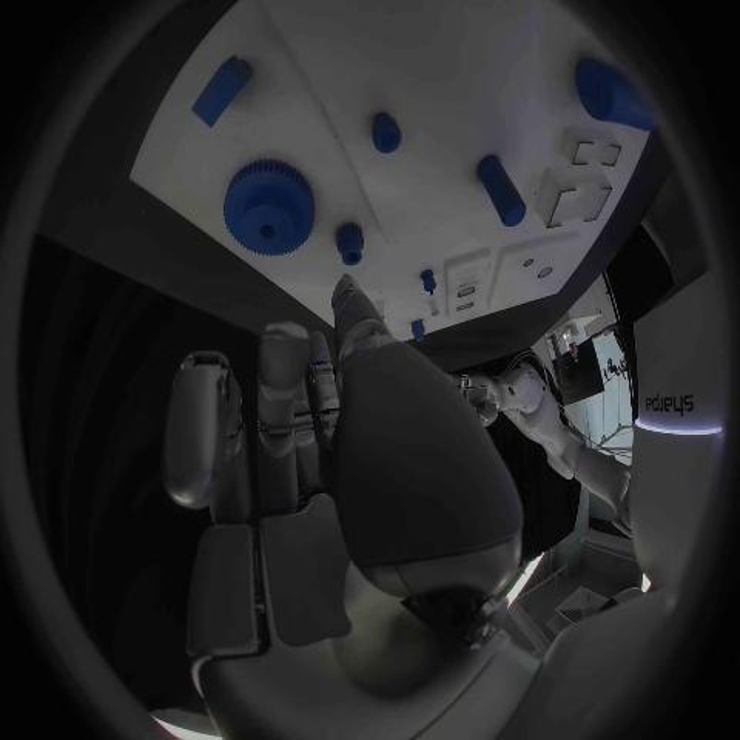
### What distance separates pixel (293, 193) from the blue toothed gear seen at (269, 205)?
16 millimeters.

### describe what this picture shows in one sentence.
a robot hand with dark grey fingers reaches toward a white tabletop with various blue parts spread across it, and another robotic arm is visible off to the right.

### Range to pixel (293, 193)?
102 millimeters.

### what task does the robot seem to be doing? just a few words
reaching for small blue parts

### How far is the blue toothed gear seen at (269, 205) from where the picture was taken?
97 millimeters.

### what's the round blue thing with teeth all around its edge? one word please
gear

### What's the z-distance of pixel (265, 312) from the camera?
228 millimeters.

